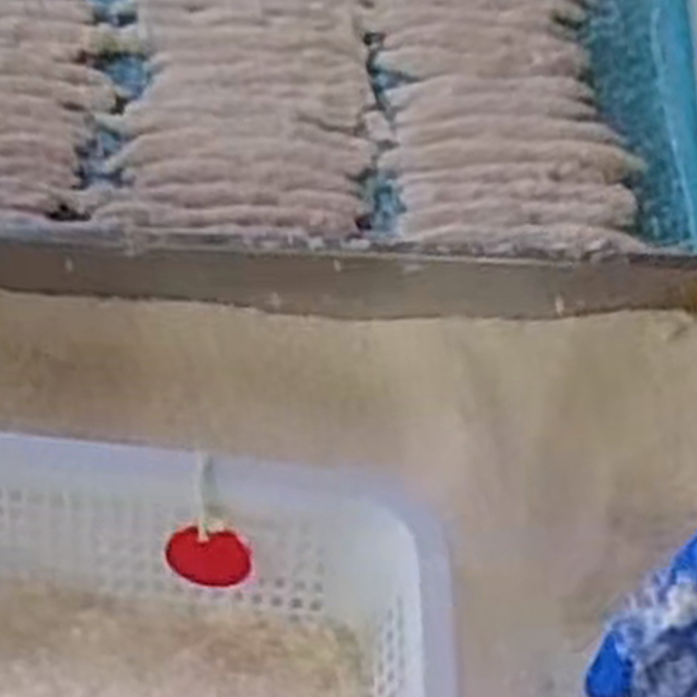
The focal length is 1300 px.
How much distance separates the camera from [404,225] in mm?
678

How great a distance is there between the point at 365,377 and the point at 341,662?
14.8 cm

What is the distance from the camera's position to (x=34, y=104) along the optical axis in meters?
0.729

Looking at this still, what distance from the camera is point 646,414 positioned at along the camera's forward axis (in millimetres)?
591

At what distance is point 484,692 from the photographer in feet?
1.777

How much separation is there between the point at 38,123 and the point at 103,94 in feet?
0.148

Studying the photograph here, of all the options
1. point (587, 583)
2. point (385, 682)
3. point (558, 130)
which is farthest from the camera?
point (558, 130)

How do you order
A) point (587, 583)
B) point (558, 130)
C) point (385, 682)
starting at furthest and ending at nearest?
1. point (558, 130)
2. point (587, 583)
3. point (385, 682)

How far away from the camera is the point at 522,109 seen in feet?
2.367

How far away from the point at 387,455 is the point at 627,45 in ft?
1.058

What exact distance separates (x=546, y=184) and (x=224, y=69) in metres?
0.195

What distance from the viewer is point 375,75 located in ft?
2.473

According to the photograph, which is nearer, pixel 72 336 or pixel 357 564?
pixel 357 564

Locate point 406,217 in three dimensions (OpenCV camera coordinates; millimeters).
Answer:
(30, -68, 680)

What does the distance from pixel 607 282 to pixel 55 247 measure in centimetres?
25.0

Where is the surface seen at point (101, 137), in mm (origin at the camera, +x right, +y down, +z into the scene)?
(-139, -119, 727)

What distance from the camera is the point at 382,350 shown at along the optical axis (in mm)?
616

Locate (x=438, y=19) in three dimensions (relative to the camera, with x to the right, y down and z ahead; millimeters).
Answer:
(52, -191, 765)

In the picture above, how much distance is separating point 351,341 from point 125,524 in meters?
0.167

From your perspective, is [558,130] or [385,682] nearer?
[385,682]

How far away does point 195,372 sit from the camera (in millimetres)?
606

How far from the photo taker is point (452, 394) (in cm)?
60.4

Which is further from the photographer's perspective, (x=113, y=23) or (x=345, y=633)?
(x=113, y=23)
